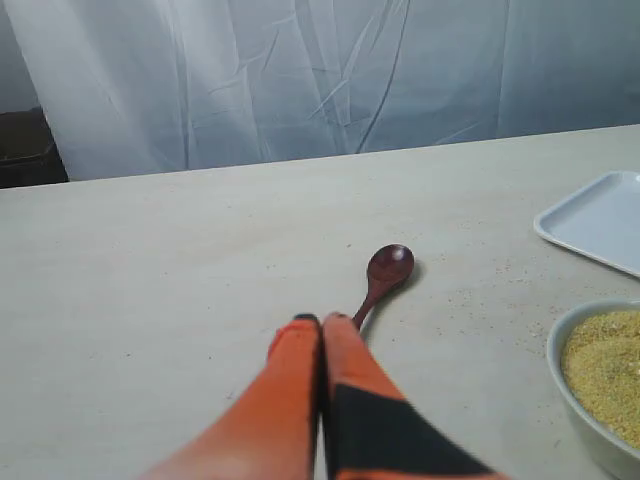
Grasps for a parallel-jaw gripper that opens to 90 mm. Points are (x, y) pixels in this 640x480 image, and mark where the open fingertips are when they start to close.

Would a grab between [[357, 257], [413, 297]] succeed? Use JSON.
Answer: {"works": true}

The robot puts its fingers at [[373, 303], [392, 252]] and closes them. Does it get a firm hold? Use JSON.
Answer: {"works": false, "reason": "slips"}

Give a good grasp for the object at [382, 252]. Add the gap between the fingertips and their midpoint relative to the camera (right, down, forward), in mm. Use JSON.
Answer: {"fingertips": [[348, 273], [433, 276]], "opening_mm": 75, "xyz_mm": [64, 51, 438]}

